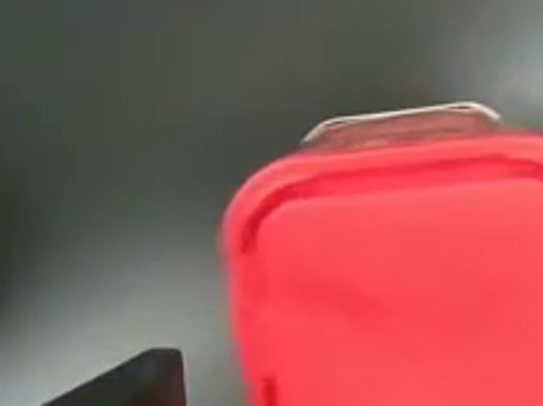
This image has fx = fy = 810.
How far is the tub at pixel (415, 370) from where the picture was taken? 100 mm
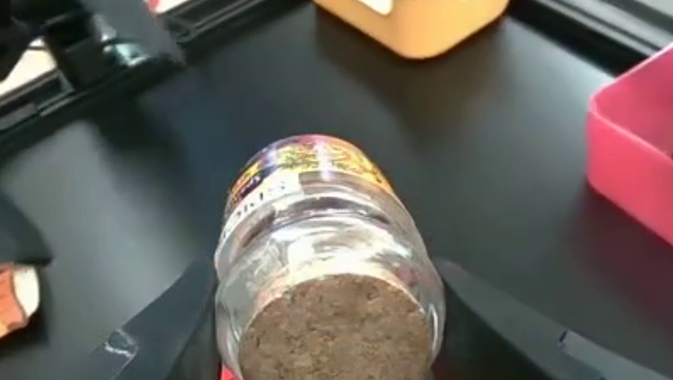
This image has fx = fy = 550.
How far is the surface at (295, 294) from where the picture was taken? 79 mm
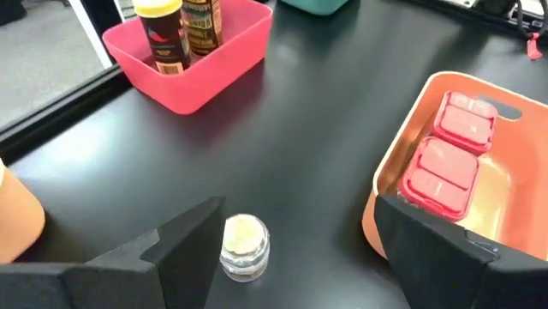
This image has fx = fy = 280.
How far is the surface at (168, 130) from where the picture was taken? 327 mm
